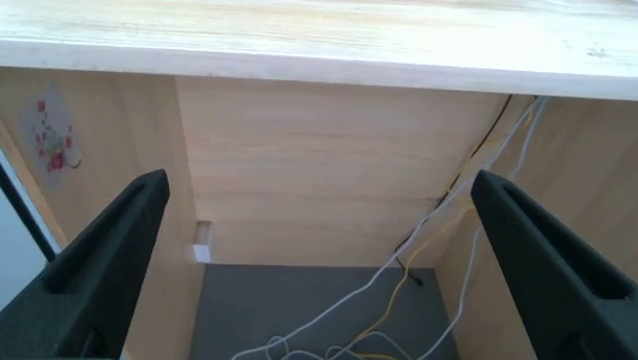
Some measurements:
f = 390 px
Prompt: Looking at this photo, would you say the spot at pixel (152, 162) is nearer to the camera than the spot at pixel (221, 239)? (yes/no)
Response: yes

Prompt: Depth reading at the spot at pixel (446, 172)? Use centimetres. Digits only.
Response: 104.4

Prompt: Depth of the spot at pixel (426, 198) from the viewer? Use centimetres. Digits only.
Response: 110.6

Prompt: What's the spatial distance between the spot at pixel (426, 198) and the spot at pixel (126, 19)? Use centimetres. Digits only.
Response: 96.5

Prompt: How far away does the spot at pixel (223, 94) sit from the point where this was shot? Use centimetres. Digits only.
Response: 84.2

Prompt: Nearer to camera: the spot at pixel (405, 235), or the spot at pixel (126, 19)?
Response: spot at pixel (126, 19)

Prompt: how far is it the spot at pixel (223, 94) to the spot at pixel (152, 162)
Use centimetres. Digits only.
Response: 24.3

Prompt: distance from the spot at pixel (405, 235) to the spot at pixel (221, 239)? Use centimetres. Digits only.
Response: 55.0

